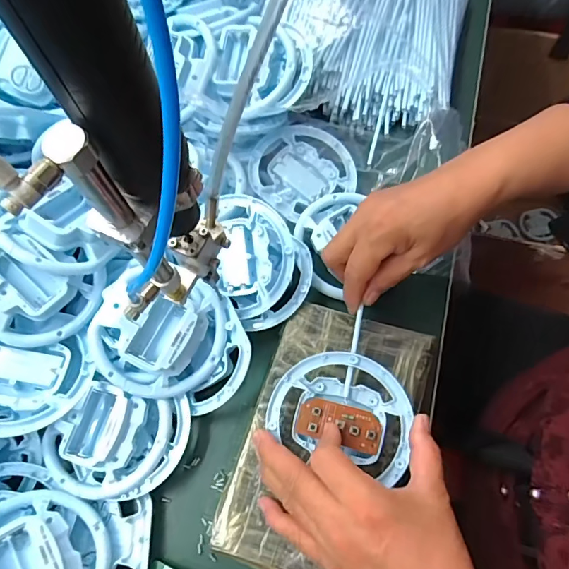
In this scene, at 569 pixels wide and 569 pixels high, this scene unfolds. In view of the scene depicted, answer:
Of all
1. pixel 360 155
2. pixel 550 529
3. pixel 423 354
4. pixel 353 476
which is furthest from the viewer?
pixel 360 155

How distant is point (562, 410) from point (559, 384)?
0.96 inches

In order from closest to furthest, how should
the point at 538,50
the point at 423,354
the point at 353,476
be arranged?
1. the point at 353,476
2. the point at 423,354
3. the point at 538,50

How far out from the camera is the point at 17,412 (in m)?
0.31

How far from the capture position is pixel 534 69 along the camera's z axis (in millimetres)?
958

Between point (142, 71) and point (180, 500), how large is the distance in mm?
311

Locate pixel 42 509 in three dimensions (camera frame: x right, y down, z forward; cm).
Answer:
(-17.6, 16.3, 31.2)

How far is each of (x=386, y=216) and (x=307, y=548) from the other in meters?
0.23

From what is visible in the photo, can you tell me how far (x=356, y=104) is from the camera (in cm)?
47.5

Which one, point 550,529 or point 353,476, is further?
point 550,529

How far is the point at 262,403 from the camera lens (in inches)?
13.81

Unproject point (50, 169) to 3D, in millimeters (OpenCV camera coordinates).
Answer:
(-79, -39, 147)

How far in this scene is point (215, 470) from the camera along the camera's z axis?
13.78 inches

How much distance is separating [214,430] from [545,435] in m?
0.26

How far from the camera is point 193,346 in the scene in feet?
1.13

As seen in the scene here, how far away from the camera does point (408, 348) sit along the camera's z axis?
14.28 inches

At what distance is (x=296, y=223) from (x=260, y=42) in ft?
0.68

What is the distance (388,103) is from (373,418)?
1.106 feet

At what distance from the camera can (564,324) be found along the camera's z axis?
0.53 metres

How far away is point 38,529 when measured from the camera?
0.30 meters

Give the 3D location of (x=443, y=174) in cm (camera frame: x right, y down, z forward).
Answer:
(11.7, -8.1, 32.6)

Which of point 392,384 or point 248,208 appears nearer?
point 392,384

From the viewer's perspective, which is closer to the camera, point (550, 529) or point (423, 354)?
point (550, 529)
